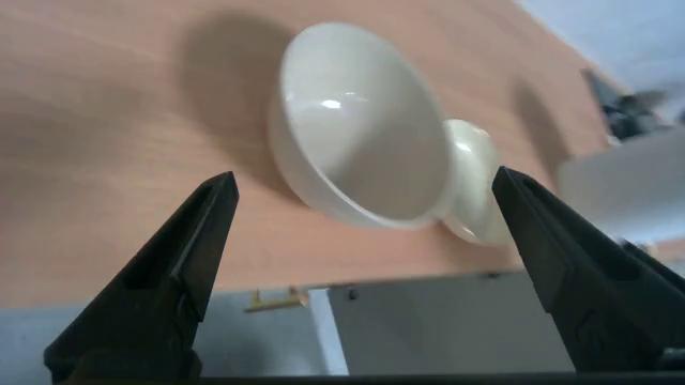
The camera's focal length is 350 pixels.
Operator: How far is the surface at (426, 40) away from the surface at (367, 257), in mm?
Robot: roughly 351mm
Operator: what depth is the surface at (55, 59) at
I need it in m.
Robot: roughly 0.186m
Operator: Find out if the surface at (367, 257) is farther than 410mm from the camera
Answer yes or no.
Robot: no
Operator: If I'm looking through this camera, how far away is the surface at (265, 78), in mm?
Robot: roughly 272mm
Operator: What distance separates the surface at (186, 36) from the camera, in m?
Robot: roughly 0.243m
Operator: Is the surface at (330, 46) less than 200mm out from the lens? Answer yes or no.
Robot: no
